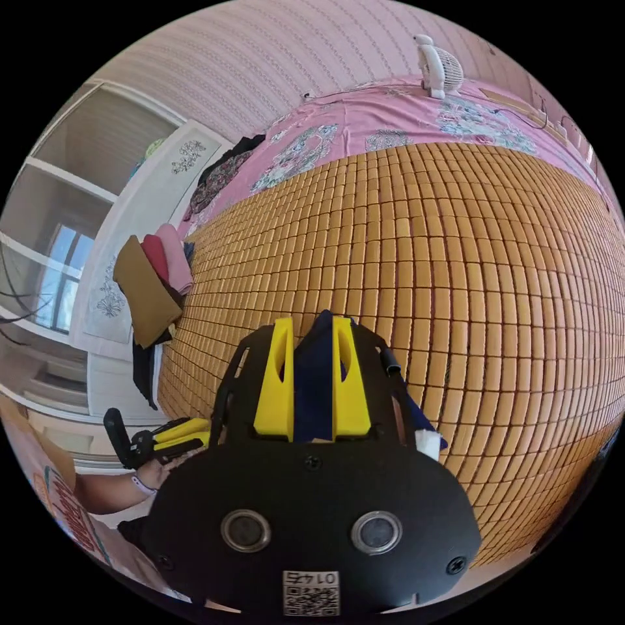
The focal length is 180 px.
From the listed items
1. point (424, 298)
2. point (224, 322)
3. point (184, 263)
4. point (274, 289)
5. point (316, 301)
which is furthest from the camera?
point (184, 263)

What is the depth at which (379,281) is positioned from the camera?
9.10 inches

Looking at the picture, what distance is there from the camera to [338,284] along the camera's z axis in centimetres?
26.1

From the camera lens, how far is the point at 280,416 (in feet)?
0.20

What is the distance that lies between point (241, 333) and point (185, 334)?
11.26 inches

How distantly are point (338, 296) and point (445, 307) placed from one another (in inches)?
5.62

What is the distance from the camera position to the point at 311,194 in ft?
1.12

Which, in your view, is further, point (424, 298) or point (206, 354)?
point (206, 354)

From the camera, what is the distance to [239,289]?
0.38m

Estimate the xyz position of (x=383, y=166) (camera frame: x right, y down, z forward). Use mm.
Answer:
(136, -296, 266)

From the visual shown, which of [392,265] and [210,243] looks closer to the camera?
[392,265]

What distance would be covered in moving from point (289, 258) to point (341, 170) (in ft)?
0.77

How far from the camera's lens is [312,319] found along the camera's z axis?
0.886 feet

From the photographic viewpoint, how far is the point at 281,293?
0.31 m

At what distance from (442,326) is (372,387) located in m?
0.16

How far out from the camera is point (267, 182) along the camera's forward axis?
0.48 m

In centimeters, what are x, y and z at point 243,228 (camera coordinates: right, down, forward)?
(-19.4, -24.9, 44.8)

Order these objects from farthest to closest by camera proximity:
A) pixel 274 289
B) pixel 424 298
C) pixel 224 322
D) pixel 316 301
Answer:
pixel 224 322, pixel 274 289, pixel 316 301, pixel 424 298

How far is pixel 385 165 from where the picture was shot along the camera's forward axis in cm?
26.7

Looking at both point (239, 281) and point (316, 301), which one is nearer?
point (316, 301)

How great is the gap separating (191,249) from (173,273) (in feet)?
0.60

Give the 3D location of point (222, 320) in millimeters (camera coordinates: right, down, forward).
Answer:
(-208, 3, 385)
